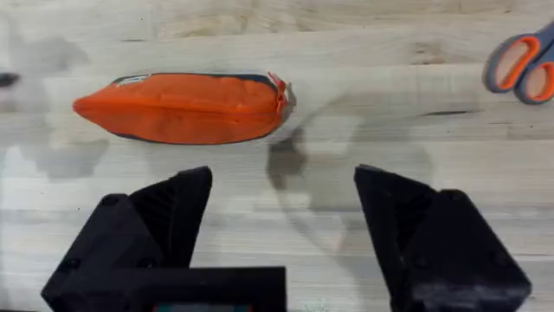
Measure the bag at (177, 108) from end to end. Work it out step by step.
Actual size ≈ 22.3 cm
Opposite edges: (74, 109), (283, 108)
Size in pixels = √((283 - 74)² + (109 - 108)²) = 209 px
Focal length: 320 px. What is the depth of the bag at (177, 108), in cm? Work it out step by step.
Depth = focal length · actual size / size in pixels = 320 · 22.3 / 209 = 34.1 cm
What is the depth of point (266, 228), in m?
0.412
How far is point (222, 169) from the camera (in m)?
0.413
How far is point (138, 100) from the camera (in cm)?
32.2
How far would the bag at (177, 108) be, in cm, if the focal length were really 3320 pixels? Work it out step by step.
Depth = focal length · actual size / size in pixels = 3320 · 22.3 / 209 = 354.2 cm
